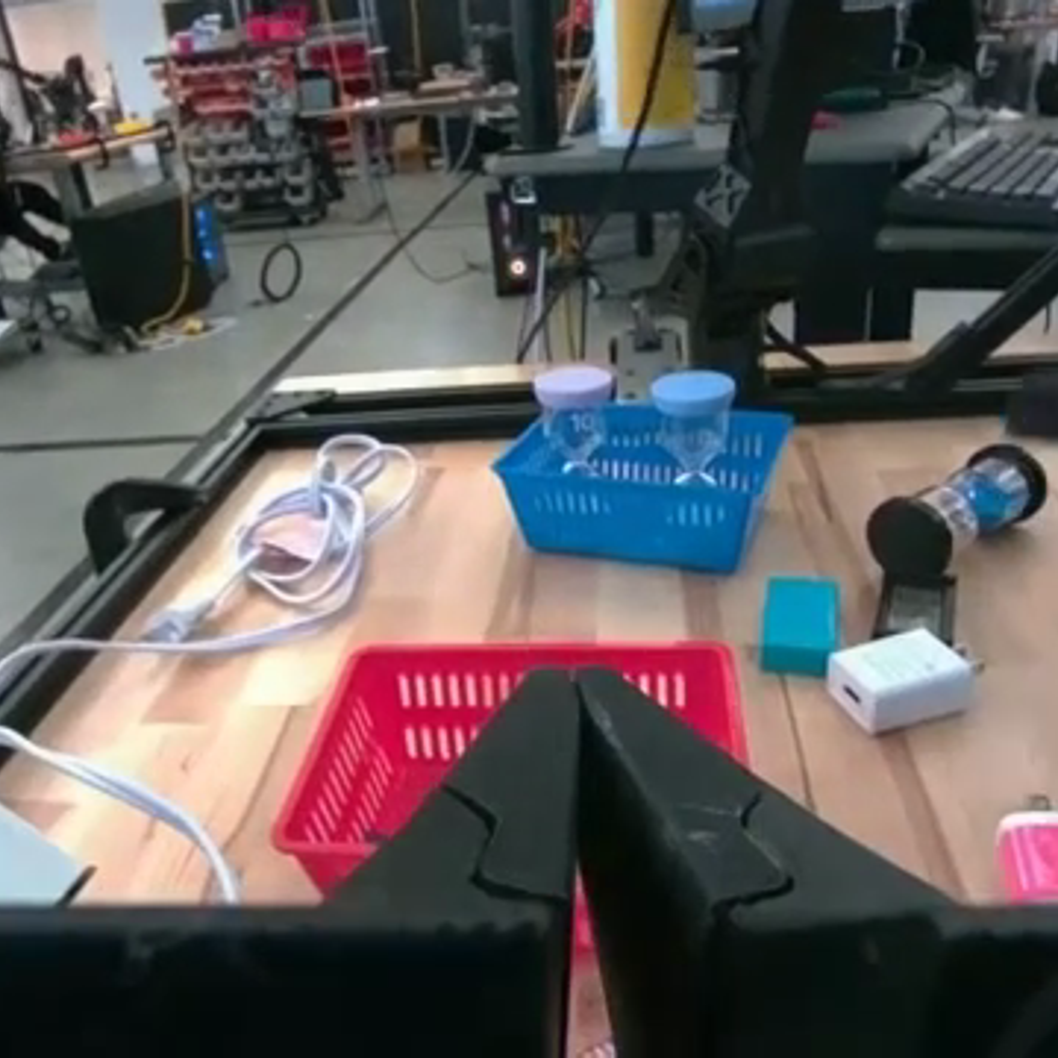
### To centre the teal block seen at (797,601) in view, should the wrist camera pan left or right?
right

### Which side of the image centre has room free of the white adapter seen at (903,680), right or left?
left

